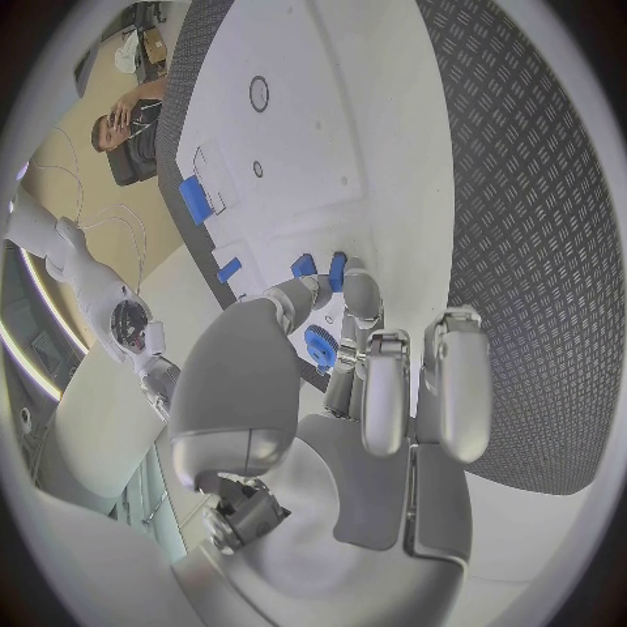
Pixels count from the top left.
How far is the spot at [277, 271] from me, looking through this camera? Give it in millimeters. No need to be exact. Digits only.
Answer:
202
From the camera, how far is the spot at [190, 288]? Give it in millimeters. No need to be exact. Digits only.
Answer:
1234
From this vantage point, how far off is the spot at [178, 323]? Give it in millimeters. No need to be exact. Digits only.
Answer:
1208
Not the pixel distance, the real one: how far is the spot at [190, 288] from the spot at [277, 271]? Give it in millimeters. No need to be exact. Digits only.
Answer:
1438
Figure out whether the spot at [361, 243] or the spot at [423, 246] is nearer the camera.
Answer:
spot at [423, 246]
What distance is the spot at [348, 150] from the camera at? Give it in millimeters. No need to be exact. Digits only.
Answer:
78
